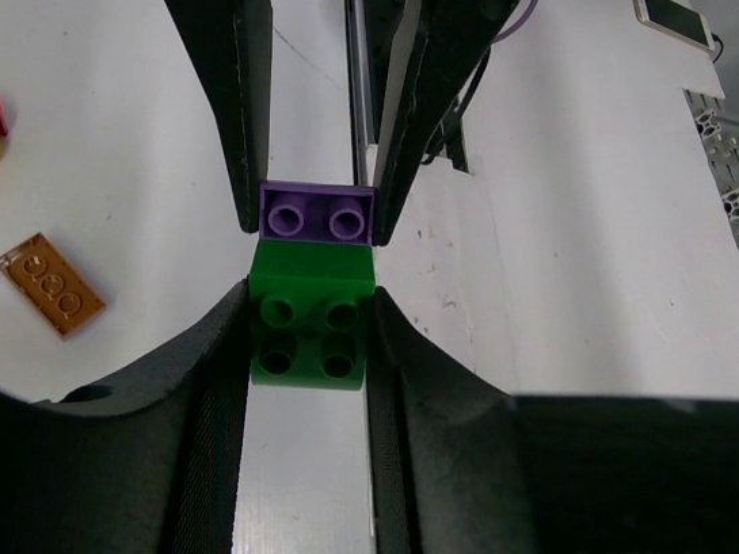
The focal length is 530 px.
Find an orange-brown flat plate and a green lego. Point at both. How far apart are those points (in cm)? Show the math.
Orange-brown flat plate: pixel (50, 289), depth ~ 32.9 cm
Green lego: pixel (308, 335), depth ~ 13.9 cm
Difference across the image ~ 17.0 cm
Depth difference = 32.9 - 13.9 = 19.0 cm
Distance = sqrt(difference across the image**2 + depth difference**2) = sqrt(17.0**2 + 19.0**2) = 25.5 cm
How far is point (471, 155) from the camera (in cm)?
55.0
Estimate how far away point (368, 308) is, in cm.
13.5
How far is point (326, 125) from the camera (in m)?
0.488
